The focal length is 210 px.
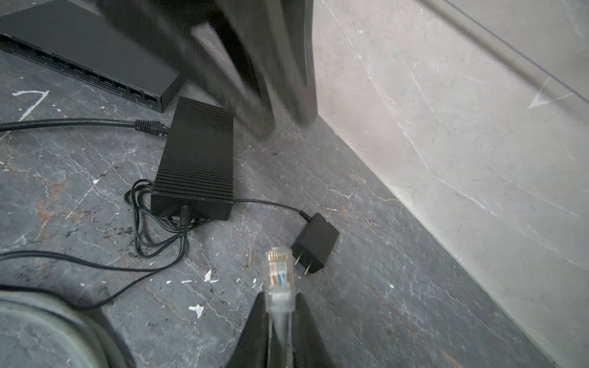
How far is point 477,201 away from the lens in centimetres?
33.7

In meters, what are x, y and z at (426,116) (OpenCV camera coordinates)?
(0.241, -0.106, 0.344)

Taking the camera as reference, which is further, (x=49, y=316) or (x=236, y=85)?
(x=49, y=316)

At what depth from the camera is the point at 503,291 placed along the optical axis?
1.160ft

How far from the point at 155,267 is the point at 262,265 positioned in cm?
9.2

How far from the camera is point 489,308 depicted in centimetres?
31.7

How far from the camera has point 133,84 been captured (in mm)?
233

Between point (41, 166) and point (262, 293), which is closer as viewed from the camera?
point (262, 293)

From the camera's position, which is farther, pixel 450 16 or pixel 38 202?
pixel 450 16

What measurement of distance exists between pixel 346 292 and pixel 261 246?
0.349 ft

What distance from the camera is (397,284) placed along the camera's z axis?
0.873ft

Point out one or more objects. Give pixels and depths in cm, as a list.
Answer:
- ridged black box [197,159]: 20.4 cm
- small wall adapter [315,244]: 21.5 cm
- black switch [95,60]: 22.9 cm

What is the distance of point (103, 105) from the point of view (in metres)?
0.23

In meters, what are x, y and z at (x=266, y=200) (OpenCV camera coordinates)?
(-0.019, 0.019, 0.252)

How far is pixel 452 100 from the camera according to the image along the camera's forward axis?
0.32 metres

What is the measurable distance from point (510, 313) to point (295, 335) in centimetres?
51.2

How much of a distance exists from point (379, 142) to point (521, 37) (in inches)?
8.05

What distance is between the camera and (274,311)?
0.08 metres
